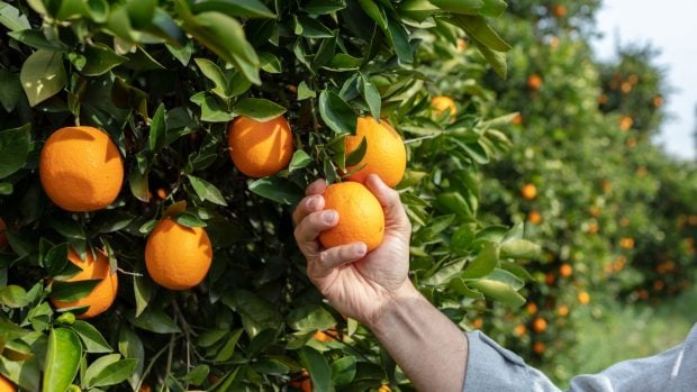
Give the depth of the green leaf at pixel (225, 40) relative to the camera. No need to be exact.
It's about 87 centimetres away.
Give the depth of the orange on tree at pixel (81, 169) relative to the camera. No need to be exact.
It's about 101 centimetres away.
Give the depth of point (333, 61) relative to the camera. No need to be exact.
It's about 111 centimetres away.
